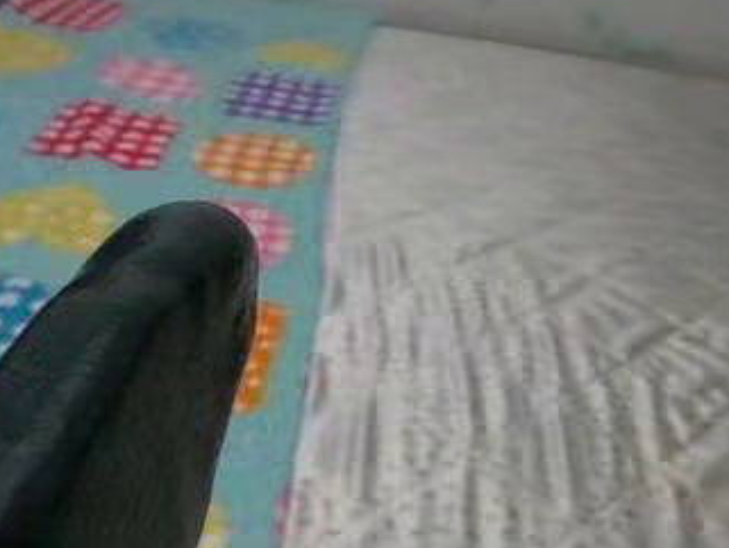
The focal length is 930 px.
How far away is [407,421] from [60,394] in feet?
1.998

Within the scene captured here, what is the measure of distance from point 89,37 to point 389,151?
0.418 metres

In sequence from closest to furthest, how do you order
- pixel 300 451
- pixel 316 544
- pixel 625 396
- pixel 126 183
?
pixel 316 544 < pixel 300 451 < pixel 625 396 < pixel 126 183

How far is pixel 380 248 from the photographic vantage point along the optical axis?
2.840 ft

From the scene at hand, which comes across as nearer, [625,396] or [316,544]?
[316,544]

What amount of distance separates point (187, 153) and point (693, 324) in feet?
1.740

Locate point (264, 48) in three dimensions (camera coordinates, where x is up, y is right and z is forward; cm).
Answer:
(30.2, -13.1, 125.1)

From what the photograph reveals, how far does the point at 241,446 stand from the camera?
0.631 m

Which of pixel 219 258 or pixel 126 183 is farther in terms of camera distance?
pixel 126 183

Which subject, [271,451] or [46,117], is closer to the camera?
[271,451]

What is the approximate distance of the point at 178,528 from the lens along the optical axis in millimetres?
87

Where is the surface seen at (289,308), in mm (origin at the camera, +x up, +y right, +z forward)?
(-27, -58, 769)

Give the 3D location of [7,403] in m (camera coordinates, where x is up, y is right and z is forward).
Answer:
(-0.009, -0.024, 0.069)

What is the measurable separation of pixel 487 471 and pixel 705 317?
0.315 m

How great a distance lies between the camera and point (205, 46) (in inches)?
48.14

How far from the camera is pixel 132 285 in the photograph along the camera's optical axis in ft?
0.269

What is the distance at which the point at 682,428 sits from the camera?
688mm

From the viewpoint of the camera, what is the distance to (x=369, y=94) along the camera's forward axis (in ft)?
3.864

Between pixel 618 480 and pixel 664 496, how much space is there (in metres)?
0.033

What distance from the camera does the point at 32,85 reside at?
1049 millimetres

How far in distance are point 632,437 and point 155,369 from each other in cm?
64.6

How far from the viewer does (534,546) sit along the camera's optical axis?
0.579 metres

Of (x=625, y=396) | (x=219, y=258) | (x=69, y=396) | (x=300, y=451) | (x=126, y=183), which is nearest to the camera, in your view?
(x=69, y=396)
